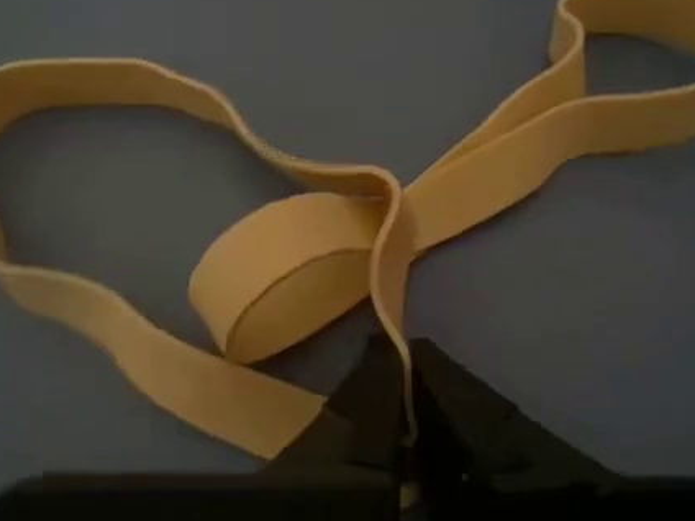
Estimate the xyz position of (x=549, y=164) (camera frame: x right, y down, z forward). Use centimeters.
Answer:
(4.7, -2.2, 12.3)

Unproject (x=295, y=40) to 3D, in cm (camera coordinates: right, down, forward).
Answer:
(-1.4, -6.2, 15.0)

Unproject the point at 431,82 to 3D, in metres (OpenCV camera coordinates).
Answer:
(0.022, -0.046, 0.139)

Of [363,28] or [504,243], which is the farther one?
[363,28]

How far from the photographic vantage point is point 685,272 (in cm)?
10.9

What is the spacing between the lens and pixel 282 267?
4.14 inches

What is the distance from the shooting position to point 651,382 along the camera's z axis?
0.327ft

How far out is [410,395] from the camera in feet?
0.294

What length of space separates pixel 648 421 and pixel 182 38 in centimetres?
15.2

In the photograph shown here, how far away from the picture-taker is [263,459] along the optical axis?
10.2 cm

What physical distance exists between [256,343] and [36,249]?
6.2 cm

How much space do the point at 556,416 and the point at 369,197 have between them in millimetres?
59

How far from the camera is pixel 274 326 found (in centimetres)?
10.7

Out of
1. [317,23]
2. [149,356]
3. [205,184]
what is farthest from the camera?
[317,23]

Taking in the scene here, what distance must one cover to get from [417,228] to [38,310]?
85mm

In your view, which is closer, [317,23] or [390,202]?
[390,202]

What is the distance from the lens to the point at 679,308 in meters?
0.106

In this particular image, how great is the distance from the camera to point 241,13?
15.7cm

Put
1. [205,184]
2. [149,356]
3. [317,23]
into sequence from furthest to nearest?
[317,23] > [205,184] > [149,356]

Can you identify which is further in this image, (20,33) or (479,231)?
(20,33)

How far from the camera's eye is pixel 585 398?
0.099 m

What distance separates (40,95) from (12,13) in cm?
4.4

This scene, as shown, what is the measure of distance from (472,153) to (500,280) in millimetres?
28
